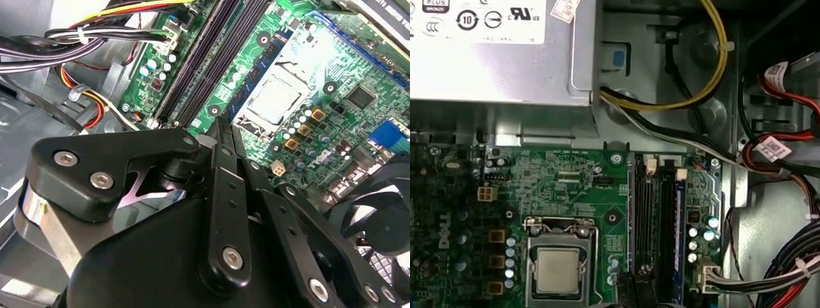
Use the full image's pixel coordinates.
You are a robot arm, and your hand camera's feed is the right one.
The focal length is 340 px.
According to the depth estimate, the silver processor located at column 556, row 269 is 242 mm from the camera.
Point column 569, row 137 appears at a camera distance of 256 mm.
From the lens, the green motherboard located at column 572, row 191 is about 249 mm away.
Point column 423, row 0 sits 108 mm from the camera.
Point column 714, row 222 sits 245 mm from the camera.
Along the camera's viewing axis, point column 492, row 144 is 252 mm out.
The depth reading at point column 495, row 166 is 247 mm.
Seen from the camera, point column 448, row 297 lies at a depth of 244 mm.
